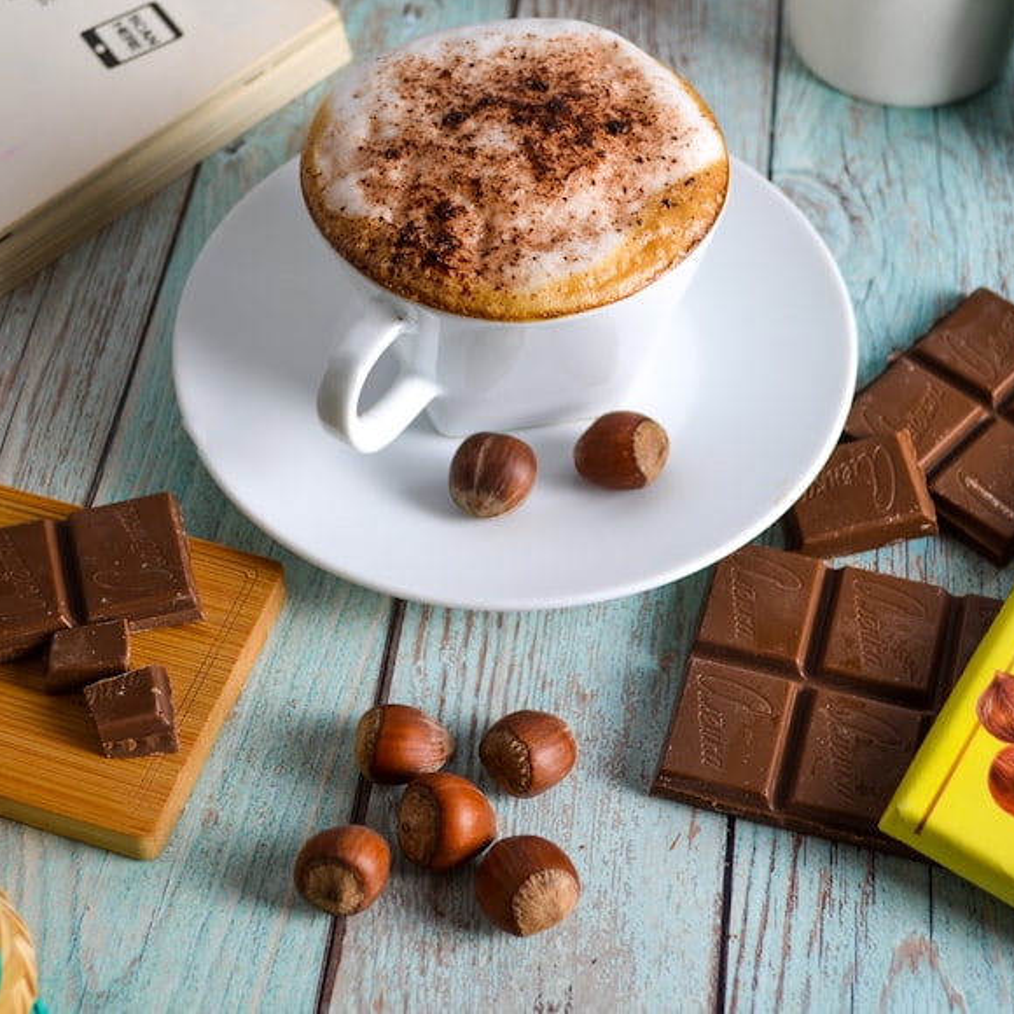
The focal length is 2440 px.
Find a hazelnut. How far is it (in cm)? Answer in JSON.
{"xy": [527, 885], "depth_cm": 49.4}
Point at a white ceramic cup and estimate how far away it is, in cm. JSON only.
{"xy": [507, 224], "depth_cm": 50.9}
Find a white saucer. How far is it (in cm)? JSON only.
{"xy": [567, 528], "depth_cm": 53.3}
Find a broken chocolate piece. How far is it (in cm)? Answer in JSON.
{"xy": [2, 595], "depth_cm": 52.4}
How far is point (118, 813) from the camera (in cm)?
50.7
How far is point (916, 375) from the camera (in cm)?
57.7
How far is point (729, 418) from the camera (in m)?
0.549
